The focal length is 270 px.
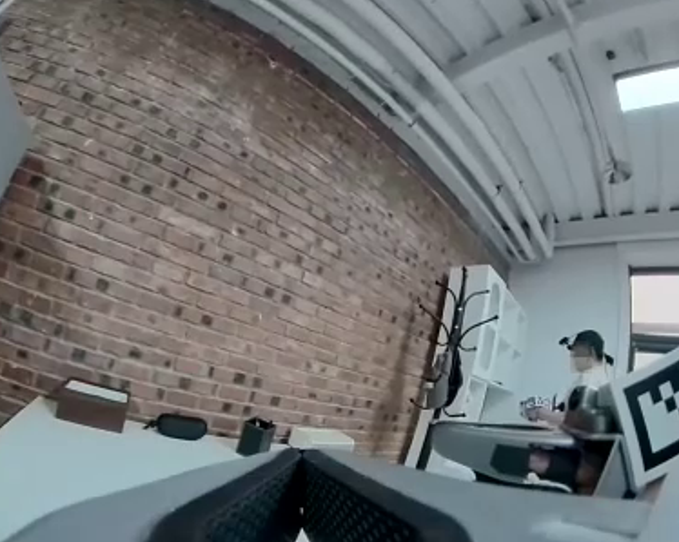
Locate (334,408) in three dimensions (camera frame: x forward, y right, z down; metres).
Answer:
(1.180, -0.010, 0.642)

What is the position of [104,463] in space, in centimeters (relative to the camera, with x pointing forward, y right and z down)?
(38.0, -51.6, 41.4)

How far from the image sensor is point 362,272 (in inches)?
53.99

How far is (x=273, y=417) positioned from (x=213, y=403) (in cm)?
26.4

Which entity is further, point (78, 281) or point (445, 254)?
point (445, 254)

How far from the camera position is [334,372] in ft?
3.936

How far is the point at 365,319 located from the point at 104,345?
111.5 centimetres

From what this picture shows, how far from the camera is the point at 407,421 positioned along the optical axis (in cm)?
153.1

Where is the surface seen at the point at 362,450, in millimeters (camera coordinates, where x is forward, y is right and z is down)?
(1266, 144, 942)

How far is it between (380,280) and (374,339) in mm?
314

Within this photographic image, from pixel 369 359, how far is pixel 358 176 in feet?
3.106

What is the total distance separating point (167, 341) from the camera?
769mm

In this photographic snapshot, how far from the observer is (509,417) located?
2034 millimetres

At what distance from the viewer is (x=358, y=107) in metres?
1.525

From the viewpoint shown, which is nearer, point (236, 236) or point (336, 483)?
point (336, 483)

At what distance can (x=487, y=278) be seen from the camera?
161.6 centimetres

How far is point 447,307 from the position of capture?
5.768ft

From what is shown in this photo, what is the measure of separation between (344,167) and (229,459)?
134.4 cm

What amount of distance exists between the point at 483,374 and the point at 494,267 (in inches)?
54.76

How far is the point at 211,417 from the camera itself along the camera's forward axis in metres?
0.818

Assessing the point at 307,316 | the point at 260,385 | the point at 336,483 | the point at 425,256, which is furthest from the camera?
the point at 425,256

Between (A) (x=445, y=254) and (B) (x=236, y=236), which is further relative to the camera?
(A) (x=445, y=254)

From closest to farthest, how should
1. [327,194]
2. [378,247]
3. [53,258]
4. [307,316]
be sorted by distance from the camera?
[53,258] < [307,316] < [327,194] < [378,247]
